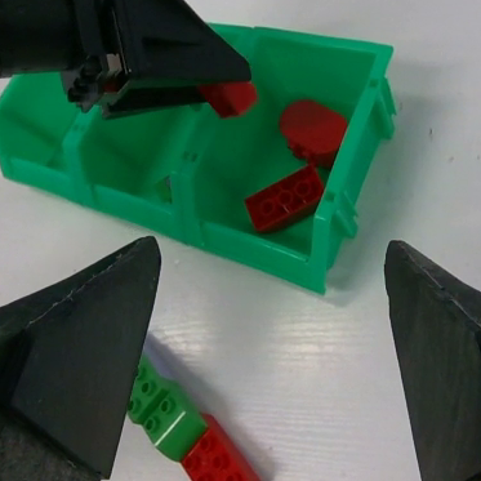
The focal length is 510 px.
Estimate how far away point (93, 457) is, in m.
0.104
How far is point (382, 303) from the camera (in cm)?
36.4
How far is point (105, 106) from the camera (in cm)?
32.0
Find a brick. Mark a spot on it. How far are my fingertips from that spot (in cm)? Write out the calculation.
Where the fingertips would meet: pixel (269, 252), depth: about 14.9 cm
Brick: pixel (285, 200), depth: about 39.5 cm
Ahead = object depth - fingertip depth = 39.5 - 14.9 = 24.6 cm
Right of the fingertips: about 0.4 cm
Down from the fingertips: about -1.0 cm
Straight-line distance = sqrt(ahead^2 + right^2 + down^2) = sqrt(24.6^2 + 0.4^2 + (-1.0)^2) = 24.6 cm
